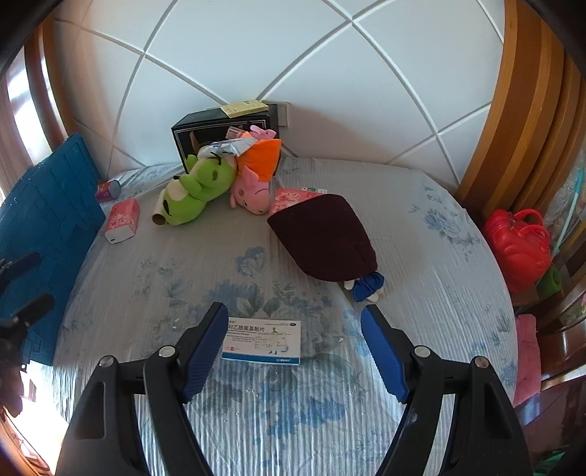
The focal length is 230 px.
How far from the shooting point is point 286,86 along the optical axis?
1.652 feet

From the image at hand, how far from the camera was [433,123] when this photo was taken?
0.515 meters

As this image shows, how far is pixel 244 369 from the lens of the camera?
316 millimetres

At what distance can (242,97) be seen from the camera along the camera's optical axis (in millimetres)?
536

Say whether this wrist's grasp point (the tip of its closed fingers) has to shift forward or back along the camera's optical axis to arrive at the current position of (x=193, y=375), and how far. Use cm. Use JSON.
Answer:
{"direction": "back", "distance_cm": 6.0}

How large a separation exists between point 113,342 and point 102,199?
1.800 ft

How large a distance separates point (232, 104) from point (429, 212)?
0.606m

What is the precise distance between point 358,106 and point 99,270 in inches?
33.12

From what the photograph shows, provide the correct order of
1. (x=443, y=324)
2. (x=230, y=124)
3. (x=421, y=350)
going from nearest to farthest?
(x=421, y=350), (x=443, y=324), (x=230, y=124)

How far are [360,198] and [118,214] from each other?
65.3 cm

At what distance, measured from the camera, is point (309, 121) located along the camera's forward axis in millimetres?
585

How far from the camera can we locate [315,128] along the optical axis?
60.2 cm

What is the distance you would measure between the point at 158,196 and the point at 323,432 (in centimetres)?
71.3

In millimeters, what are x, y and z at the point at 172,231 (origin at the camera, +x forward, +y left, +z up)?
(498, 297, 41)

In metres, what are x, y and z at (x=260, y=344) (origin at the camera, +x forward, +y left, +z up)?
(0.324, 0.050, -0.149)

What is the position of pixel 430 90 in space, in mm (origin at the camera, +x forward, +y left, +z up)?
(434, -394, 451)

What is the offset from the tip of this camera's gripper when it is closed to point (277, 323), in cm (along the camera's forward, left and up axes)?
(21.6, 2.6, -8.4)

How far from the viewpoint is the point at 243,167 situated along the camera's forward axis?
0.453 m

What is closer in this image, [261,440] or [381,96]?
[261,440]

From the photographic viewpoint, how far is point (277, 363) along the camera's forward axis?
315 mm

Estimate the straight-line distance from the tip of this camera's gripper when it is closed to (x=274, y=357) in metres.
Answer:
0.226

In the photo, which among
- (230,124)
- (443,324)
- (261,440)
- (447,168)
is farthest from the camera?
(447,168)

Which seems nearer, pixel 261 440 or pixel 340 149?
pixel 261 440

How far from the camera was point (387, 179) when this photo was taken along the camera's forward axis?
599mm

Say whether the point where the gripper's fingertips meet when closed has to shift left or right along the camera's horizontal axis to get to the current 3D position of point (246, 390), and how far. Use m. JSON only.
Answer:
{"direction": "left", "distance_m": 0.073}

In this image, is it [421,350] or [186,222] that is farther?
[186,222]

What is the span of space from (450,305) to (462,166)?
0.563 meters
